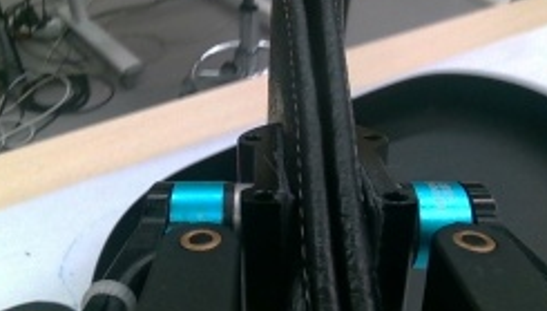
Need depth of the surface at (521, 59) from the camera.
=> ~40 centimeters
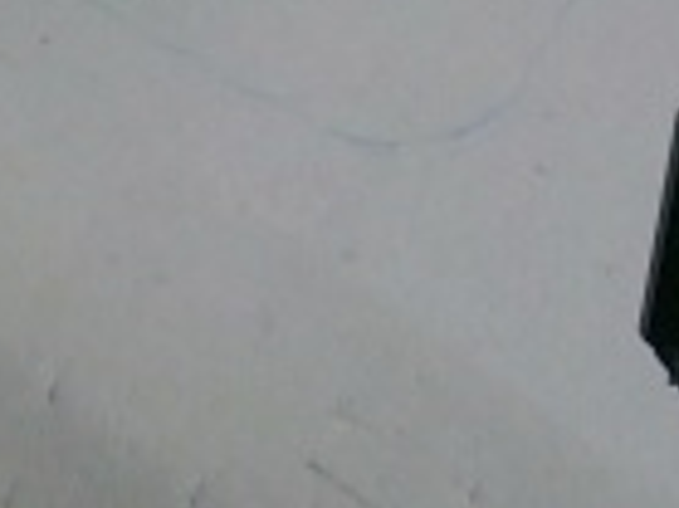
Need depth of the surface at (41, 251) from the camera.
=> ~18 centimeters
